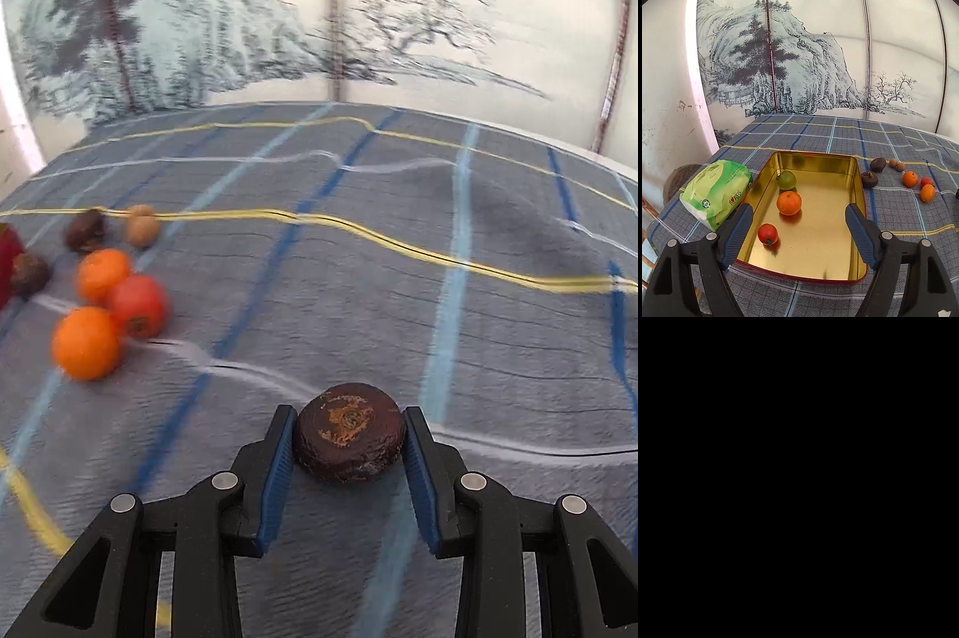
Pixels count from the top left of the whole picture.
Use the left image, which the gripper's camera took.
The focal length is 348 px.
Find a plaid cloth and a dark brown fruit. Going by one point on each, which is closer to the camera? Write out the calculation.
Plaid cloth: at (515, 309), depth ≈ 17.5 cm
Dark brown fruit: at (349, 431), depth ≈ 10.4 cm
Comparison: 10.4 < 17.5
Answer: dark brown fruit
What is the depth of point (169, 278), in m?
0.20
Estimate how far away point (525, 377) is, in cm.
14.8
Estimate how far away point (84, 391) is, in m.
0.14
